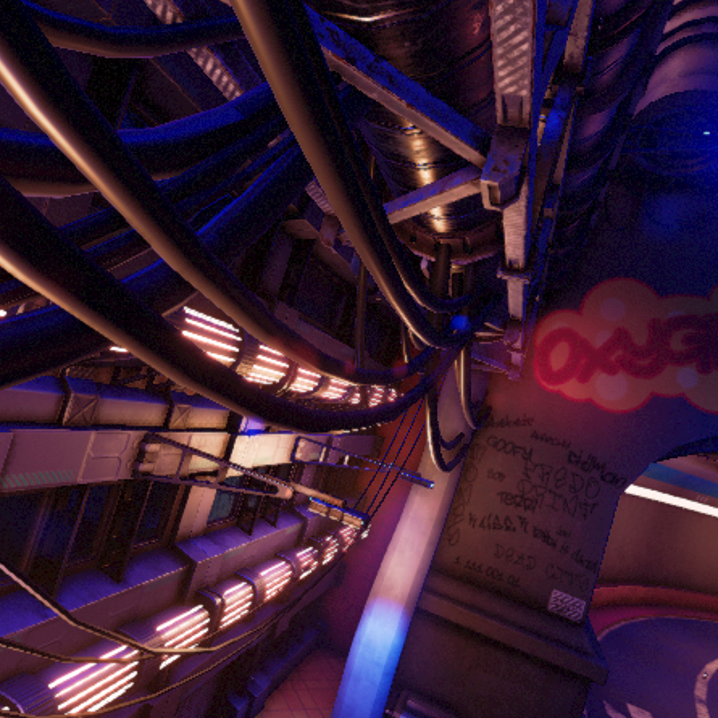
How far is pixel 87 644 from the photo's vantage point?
696 centimetres

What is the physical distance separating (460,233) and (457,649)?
1362cm

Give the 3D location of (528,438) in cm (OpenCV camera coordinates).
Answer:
(512, 240, 1543)

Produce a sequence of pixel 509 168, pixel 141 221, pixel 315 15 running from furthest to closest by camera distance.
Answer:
pixel 509 168 → pixel 315 15 → pixel 141 221

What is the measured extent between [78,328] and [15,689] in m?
6.22

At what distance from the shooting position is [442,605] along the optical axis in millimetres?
14757

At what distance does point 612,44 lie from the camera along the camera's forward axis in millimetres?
5654

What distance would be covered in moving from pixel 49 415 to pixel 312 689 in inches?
536

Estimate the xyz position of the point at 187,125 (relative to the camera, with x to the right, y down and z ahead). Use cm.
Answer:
(-72, -99, 223)

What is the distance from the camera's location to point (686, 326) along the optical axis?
14.6m

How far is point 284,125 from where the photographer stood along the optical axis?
90.2 inches

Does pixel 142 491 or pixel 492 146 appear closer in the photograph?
pixel 492 146

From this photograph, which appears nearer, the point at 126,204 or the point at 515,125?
the point at 126,204

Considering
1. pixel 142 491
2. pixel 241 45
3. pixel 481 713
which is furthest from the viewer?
pixel 481 713

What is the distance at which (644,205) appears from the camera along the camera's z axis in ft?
48.8

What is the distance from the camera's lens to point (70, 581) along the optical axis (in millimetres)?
6969

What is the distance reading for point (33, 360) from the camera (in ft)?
5.08

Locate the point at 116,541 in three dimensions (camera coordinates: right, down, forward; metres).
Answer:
(-3.50, 2.65, 7.52)

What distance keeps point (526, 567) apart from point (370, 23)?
1530 centimetres

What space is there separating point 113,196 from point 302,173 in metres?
1.45

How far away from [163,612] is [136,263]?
18.8ft

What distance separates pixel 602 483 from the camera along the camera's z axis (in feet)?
48.1

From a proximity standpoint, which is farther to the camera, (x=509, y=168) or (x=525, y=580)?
(x=525, y=580)
